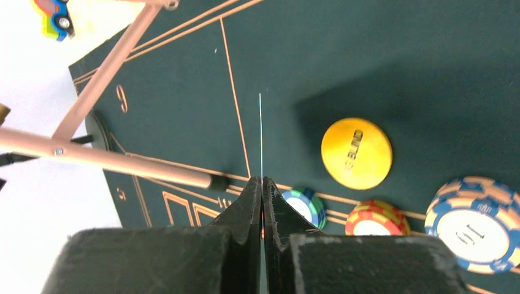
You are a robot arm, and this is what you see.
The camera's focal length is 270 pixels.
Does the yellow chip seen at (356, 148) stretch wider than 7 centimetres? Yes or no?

no

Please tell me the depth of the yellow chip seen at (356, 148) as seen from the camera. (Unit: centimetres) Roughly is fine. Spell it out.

seventeen centimetres

